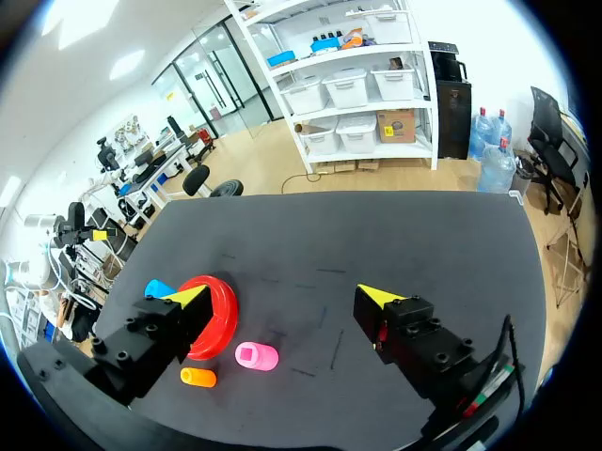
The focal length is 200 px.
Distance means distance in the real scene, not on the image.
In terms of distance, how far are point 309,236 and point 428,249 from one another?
20.9 centimetres

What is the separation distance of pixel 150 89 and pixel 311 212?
556.7cm

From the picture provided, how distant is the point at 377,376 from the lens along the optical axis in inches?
6.49

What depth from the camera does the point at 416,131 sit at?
1.322 metres

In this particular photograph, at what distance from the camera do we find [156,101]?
3.482 meters

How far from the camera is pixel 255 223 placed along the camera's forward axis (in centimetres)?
44.5

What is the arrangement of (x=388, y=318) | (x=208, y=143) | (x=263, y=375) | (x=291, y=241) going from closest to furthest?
(x=388, y=318) < (x=263, y=375) < (x=291, y=241) < (x=208, y=143)

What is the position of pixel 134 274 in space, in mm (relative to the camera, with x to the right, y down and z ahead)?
(-545, 193, 519)

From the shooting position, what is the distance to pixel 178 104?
3572mm

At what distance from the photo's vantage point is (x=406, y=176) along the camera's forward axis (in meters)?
1.298

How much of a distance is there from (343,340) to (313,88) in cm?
140.6

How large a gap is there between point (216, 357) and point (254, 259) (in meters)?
0.200

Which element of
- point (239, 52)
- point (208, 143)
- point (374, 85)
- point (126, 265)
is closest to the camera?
point (126, 265)

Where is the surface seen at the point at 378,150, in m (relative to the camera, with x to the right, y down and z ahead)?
(0.687, -0.536, 1.371)

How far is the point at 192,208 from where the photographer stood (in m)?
0.631

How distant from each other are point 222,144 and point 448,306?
4127 mm

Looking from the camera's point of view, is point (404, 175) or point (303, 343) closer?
point (303, 343)

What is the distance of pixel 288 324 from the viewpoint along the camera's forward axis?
26.3 cm

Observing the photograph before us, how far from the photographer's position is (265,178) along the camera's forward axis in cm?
202.6

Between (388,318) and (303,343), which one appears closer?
(388,318)

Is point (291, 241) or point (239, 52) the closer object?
point (291, 241)

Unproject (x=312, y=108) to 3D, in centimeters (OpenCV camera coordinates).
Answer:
(16.4, -80.5, 127.2)

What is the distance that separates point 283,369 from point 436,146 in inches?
60.53
